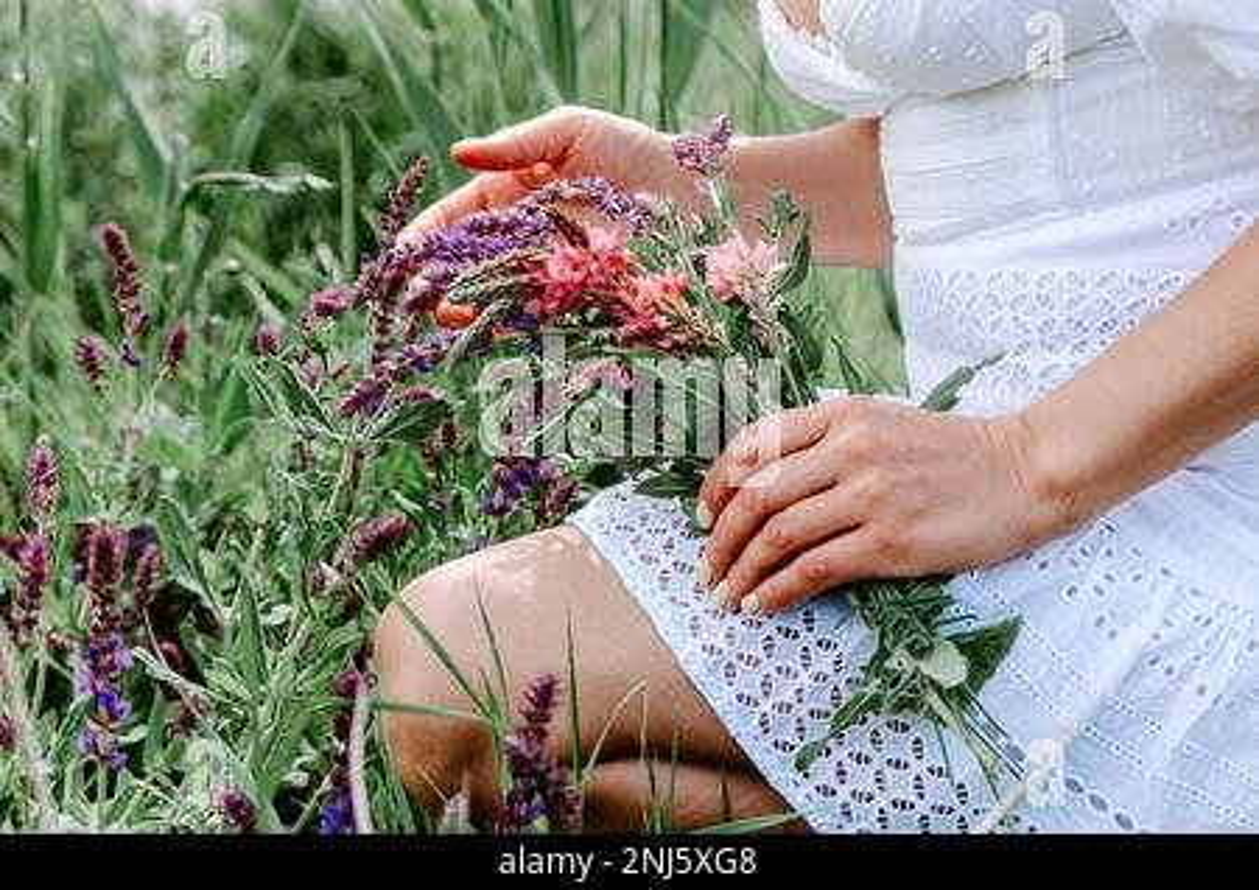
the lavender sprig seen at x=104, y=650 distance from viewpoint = 159 centimeters
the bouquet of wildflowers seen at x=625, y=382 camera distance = 158 centimeters
